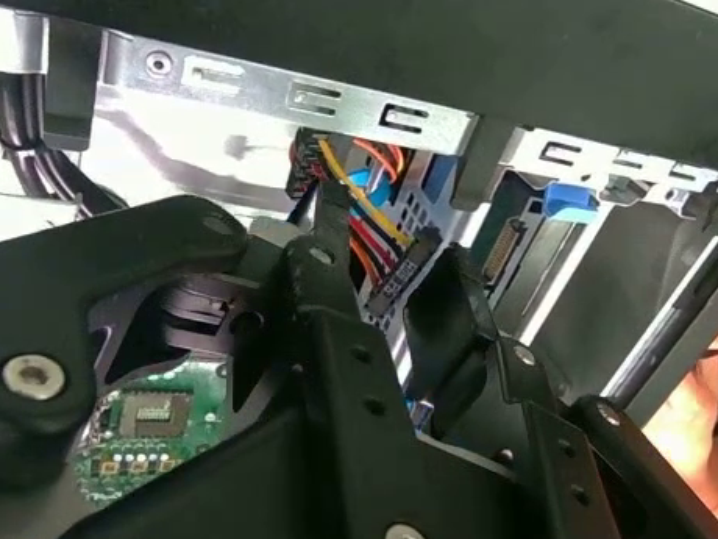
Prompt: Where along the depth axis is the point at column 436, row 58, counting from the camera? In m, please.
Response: 0.133m

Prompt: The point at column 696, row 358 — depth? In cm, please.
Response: 23.2cm

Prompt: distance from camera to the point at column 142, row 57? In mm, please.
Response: 119mm

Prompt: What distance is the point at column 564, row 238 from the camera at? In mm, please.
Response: 206mm

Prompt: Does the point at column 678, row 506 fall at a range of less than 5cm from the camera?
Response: no

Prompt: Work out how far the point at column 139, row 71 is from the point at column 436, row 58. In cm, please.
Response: 6.1cm

